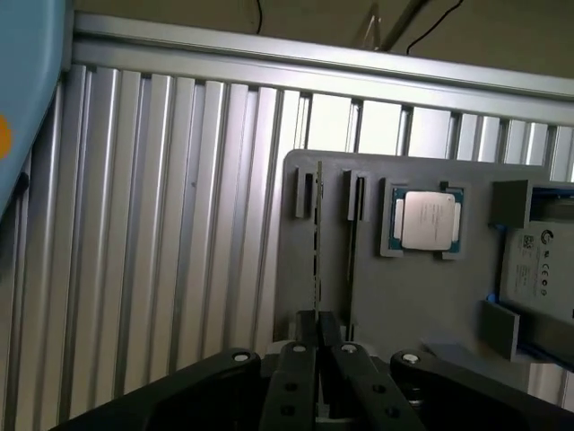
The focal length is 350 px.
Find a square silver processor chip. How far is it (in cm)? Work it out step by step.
Pixel: (427, 224)
Endpoints: (427, 250), (429, 192)
Size in the image = √((429 − 427)² + (250 − 192)²) = 58 px
Actual size ≈ 4.1 cm
Distance from the camera = focal length × actual size ÷ size in the image = 350 × 4.1 ÷ 58 = 24.7 cm
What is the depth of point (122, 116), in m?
0.263
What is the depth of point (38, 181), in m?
0.261
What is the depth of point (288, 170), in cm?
26.4
